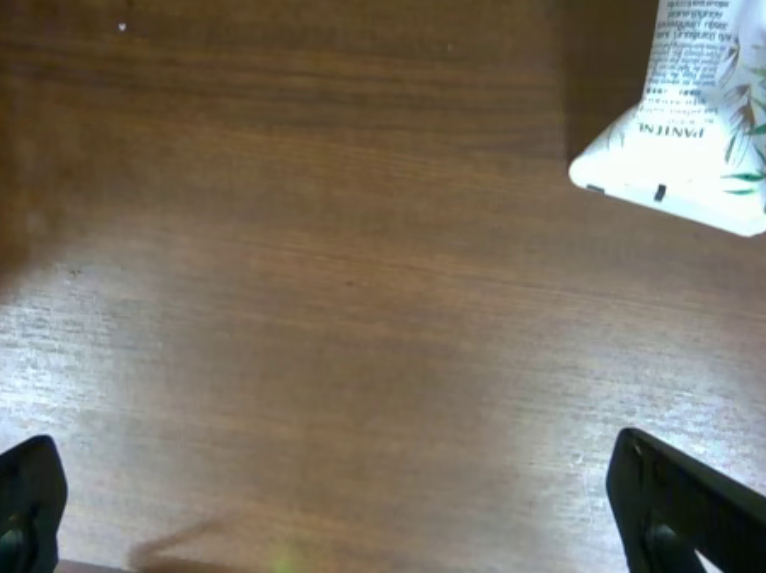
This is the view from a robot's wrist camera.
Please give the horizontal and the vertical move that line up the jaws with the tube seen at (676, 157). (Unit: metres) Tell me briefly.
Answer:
0.126 metres to the right and 0.019 metres up should do it.
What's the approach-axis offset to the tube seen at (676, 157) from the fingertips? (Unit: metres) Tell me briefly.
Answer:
About 0.132 metres, forward only.
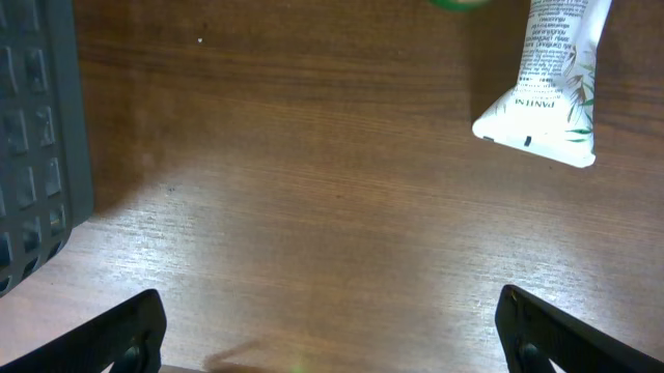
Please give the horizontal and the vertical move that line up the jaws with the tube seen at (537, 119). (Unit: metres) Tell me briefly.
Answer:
0.126 metres to the right and 0.019 metres up should do it.
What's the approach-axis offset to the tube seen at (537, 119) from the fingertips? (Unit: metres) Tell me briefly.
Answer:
About 0.132 metres, forward only.
